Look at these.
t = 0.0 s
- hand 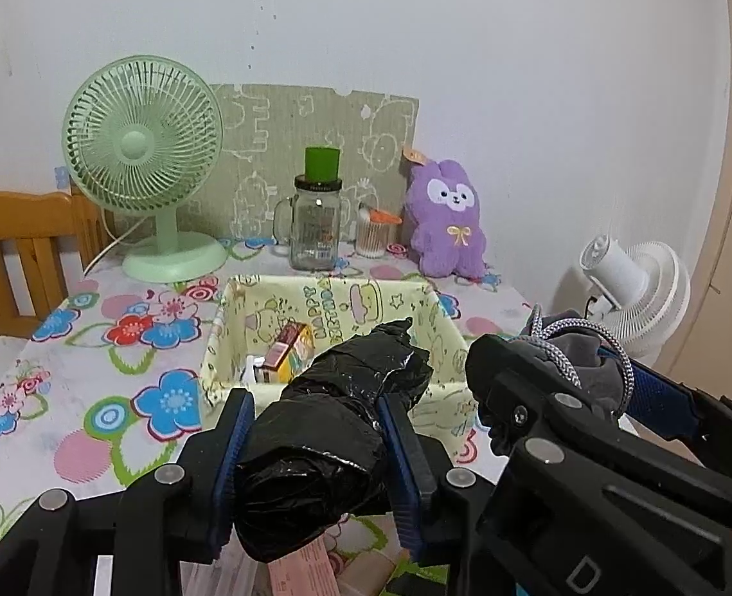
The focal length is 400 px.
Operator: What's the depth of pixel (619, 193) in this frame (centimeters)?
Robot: 82.6cm
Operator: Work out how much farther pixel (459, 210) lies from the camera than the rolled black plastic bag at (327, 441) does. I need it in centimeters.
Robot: 55.5cm
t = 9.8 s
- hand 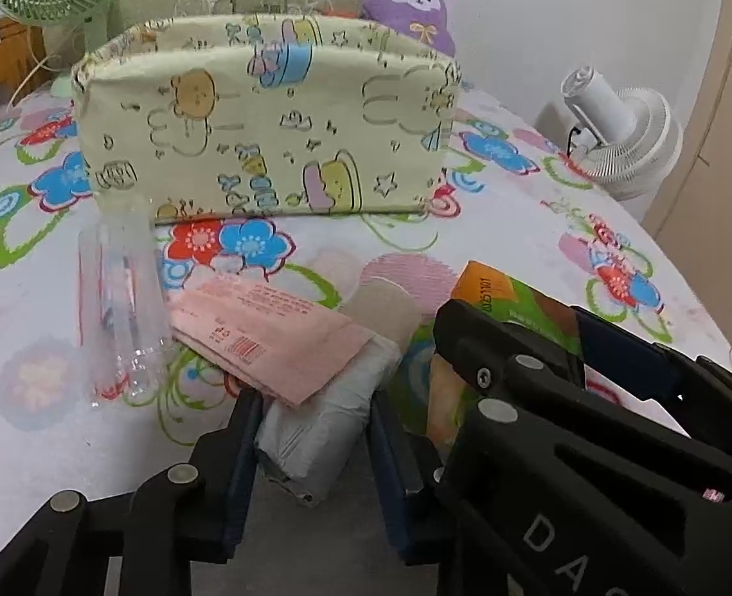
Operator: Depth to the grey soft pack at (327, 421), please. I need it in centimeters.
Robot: 9.9cm
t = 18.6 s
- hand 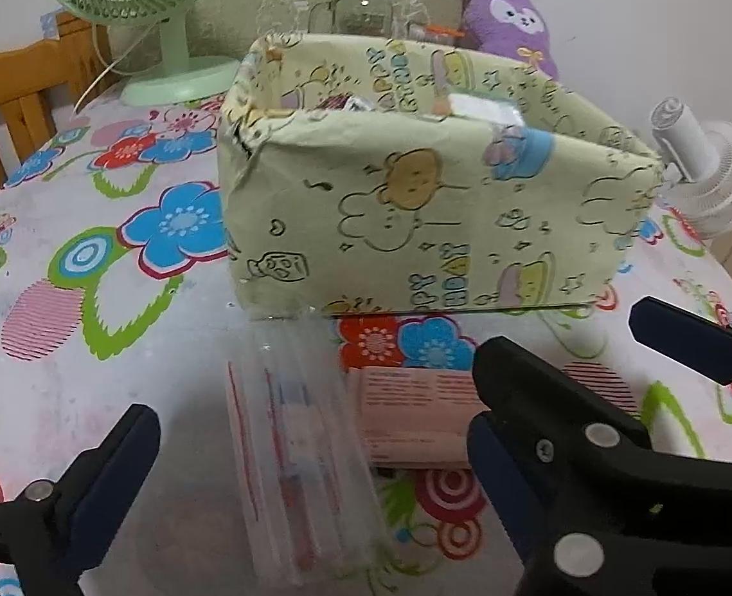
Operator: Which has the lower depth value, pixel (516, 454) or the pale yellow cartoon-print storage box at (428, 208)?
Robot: pixel (516, 454)
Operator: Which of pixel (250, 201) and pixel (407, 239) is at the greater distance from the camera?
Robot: pixel (407, 239)
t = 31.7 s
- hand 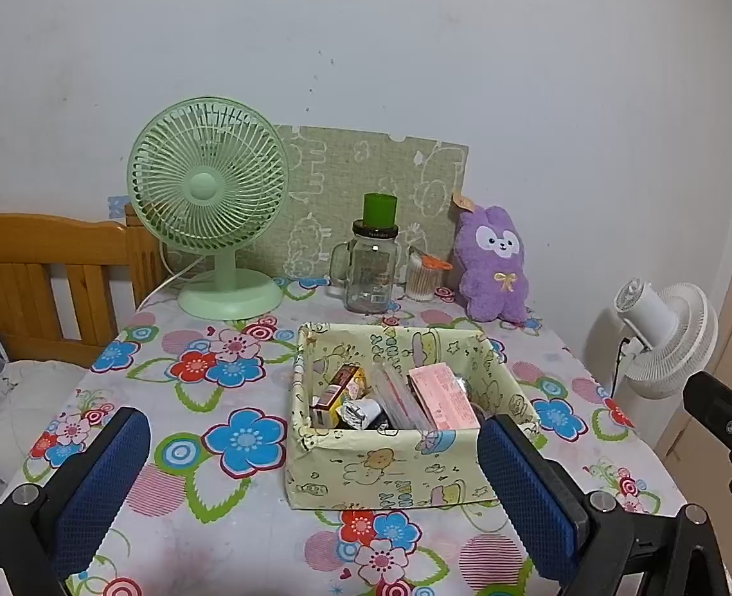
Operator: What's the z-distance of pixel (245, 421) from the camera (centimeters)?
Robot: 37.6cm
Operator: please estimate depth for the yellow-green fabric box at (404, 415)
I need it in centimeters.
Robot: 31.1cm
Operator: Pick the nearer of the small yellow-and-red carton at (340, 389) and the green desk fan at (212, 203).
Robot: the small yellow-and-red carton
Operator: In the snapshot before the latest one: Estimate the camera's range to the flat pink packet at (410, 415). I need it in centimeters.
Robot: 14.2cm
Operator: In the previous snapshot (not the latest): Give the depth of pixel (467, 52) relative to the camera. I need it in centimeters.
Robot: 22.6cm
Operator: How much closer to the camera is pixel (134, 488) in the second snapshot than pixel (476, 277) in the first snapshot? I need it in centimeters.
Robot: 55.5cm
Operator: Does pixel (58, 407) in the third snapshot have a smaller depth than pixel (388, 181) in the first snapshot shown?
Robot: yes
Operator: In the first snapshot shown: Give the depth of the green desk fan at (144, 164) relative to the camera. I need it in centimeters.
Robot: 39.6cm
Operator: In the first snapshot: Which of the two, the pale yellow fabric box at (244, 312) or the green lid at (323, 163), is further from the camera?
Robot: the green lid
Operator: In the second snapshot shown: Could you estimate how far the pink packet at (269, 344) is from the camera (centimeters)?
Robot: 11.9cm
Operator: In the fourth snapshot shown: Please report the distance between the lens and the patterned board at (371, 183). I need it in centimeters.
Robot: 69.4cm
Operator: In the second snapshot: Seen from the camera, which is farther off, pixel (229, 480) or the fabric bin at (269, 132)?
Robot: the fabric bin at (269, 132)
